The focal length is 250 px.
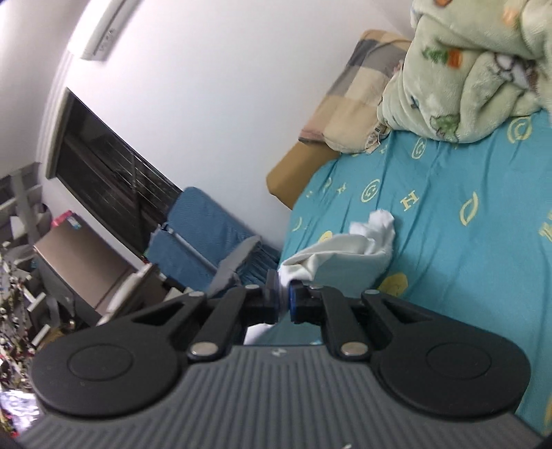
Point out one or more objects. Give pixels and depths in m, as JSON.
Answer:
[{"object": "turquoise bedsheet", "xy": [448, 248], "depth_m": 0.325}]

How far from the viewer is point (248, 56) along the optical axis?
1156 millimetres

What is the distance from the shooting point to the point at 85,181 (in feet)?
5.816

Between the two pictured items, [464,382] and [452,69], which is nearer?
[464,382]

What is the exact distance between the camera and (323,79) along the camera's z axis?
1.164 meters

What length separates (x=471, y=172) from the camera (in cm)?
37.4

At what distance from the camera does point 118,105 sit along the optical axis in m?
1.347

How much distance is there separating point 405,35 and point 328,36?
1.340ft

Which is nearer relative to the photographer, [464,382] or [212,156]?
[464,382]

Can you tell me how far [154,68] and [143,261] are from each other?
156.2 centimetres

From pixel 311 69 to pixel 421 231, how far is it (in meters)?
1.066

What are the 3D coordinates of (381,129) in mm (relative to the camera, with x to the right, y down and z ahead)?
(375, -308, 870)

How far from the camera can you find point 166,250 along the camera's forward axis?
1705 mm

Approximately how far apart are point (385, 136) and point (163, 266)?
1700 millimetres

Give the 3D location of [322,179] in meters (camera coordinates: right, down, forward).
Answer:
(0.179, -0.142, 1.085)

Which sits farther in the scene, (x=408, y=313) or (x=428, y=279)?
(x=428, y=279)

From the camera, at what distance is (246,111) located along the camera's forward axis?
4.242 ft

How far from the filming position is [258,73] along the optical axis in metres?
1.193
